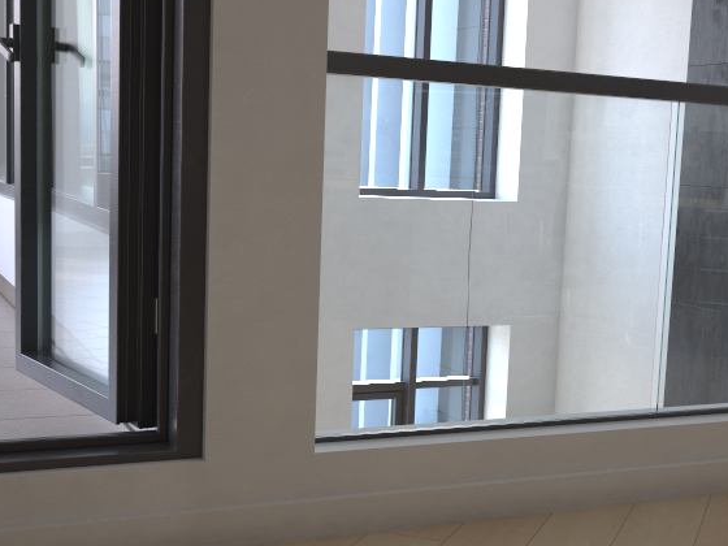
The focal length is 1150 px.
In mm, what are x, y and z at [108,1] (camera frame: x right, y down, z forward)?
(-586, -622, 2719)

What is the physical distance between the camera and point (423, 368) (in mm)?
2798

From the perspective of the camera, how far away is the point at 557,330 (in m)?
2.94

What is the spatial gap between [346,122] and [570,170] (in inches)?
24.4

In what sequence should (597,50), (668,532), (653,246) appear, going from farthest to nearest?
(597,50)
(653,246)
(668,532)

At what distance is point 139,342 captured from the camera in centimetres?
263

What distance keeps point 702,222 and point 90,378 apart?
65.1 inches

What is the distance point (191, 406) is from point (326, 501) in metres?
0.38

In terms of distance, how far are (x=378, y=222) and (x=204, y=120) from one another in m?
0.49

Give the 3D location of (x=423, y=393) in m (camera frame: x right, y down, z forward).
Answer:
(0.15, 0.29, 2.80)

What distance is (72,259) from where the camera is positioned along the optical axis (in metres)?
2.97

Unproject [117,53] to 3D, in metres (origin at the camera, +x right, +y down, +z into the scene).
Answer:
(-0.53, -0.47, 2.55)

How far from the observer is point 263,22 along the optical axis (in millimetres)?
2457

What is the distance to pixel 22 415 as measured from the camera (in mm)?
3324

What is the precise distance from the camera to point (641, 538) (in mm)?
2678

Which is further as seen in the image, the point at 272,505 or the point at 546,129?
the point at 546,129

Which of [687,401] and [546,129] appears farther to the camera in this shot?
[687,401]

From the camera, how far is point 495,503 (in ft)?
9.17

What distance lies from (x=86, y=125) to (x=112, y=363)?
2.02 ft

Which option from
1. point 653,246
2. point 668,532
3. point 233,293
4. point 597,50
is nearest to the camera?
point 233,293

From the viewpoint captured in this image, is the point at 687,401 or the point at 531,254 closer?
the point at 531,254

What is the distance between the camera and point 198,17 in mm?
2434

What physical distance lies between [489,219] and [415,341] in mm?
353
